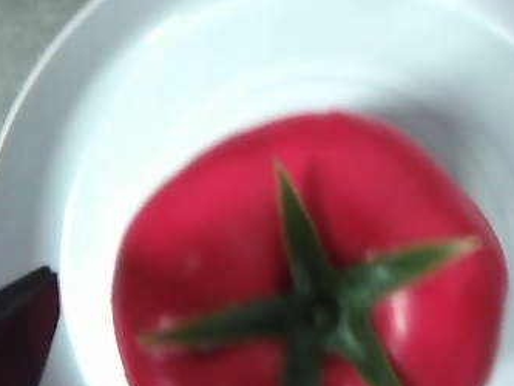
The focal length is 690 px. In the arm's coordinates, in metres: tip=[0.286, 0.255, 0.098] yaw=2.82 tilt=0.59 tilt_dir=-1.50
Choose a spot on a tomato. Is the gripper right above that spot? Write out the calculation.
Tomato: at (311, 362)
Going straight down, the gripper lands at: (308, 286)
Gap right in the picture ≈ 0.001 m
Gap up in the picture ≈ -0.013 m
Picture right, in the arm's axes = (cos(yaw), sin(yaw)) = (cos(2.82), sin(2.82)) = (-0.949, 0.316)
Picture up, in the arm's axes = (-sin(yaw), cos(yaw)) = (-0.316, -0.949)
Move = gap right × picture right + gap up × picture up = 0.001 × (-0.949, 0.316) + (-0.013) × (-0.316, -0.949) = (0.003, 0.013) m
Target = tip + move = (0.286, 0.255) + (0.003, 0.013) = (0.289, 0.268) m
Distance to move = √(0.003² + 0.013²) = 0.013 m
Lined up (within 0.02 m)? 0.013 < 0.02, so yes
